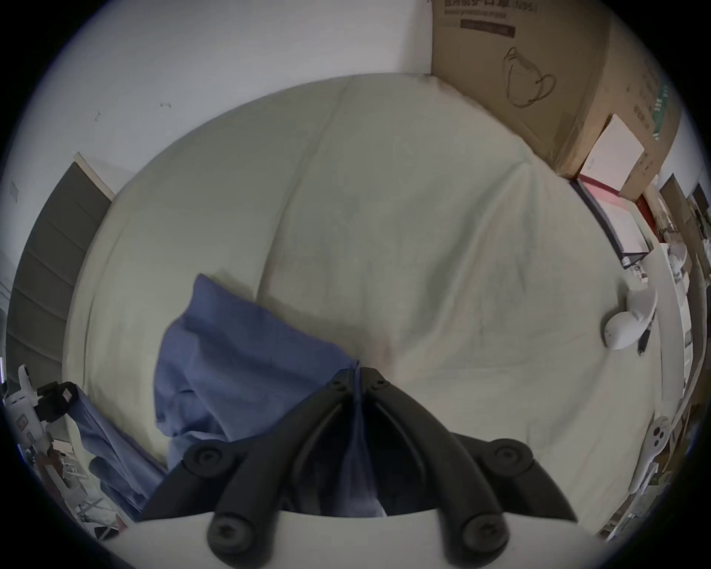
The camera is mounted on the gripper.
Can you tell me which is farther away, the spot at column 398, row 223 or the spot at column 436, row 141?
The spot at column 436, row 141
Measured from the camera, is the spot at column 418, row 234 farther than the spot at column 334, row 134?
No
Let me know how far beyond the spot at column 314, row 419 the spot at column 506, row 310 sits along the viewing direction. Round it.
0.07 m
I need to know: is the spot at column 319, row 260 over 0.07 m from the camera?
Yes
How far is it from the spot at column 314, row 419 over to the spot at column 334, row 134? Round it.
0.32 m
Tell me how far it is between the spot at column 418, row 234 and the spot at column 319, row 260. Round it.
0.09 m
